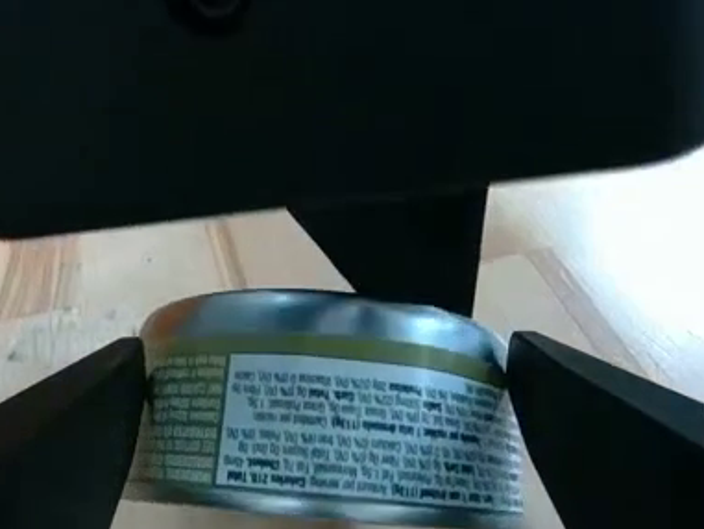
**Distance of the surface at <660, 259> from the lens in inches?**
9.7 inches.

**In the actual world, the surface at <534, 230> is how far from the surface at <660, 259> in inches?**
1.9 inches.

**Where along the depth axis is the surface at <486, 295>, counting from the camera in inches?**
8.9 inches.

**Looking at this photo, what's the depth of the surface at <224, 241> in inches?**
9.1 inches.

